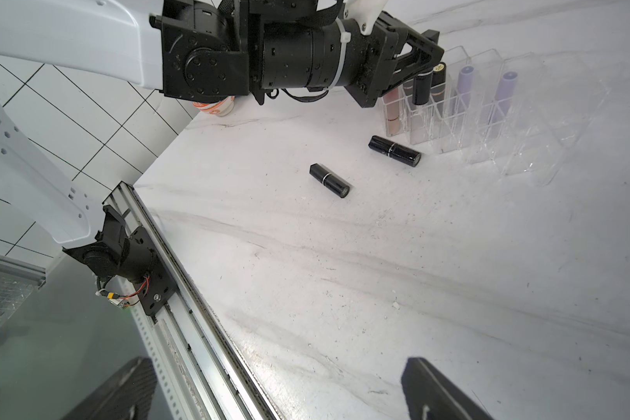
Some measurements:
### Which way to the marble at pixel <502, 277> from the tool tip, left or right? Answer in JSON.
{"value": "right"}

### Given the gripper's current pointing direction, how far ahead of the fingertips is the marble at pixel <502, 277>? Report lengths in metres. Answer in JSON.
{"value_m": 0.168}

